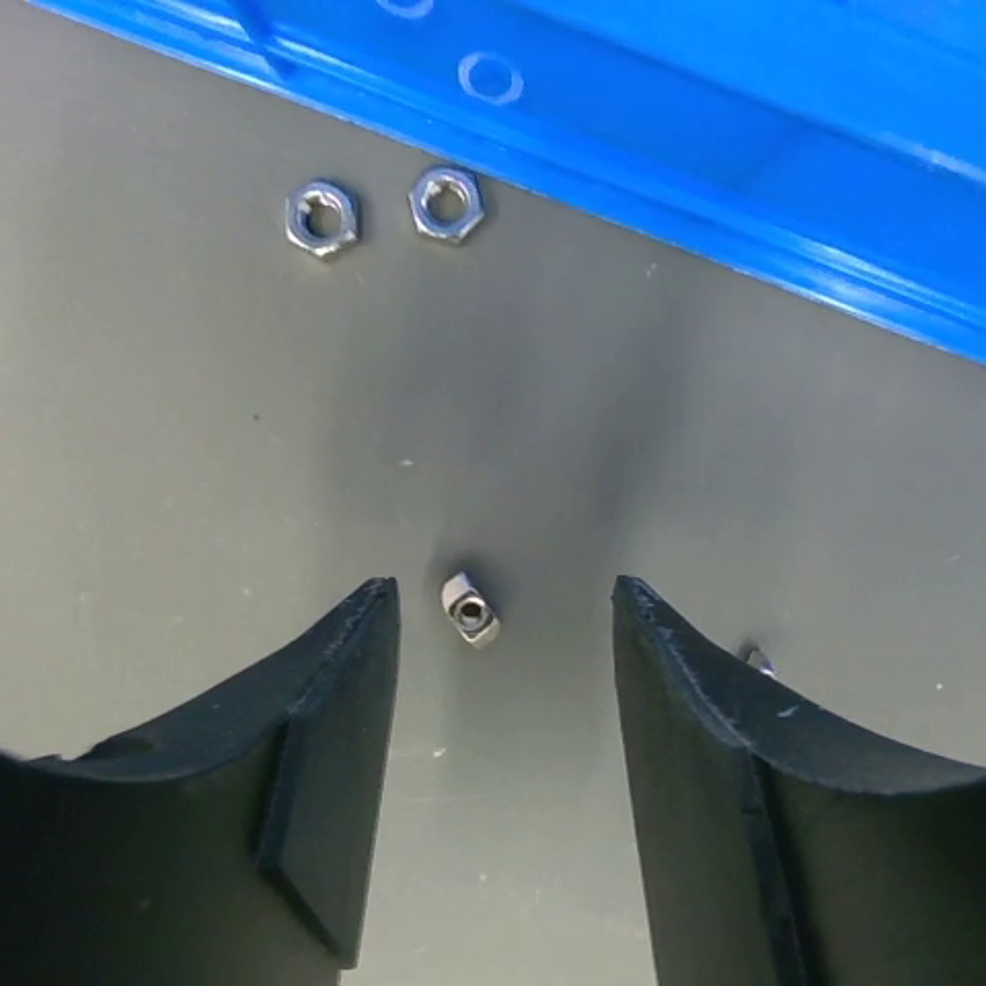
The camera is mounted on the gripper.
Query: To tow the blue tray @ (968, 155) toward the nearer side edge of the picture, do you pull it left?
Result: no
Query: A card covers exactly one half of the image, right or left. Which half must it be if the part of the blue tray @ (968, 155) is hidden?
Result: right
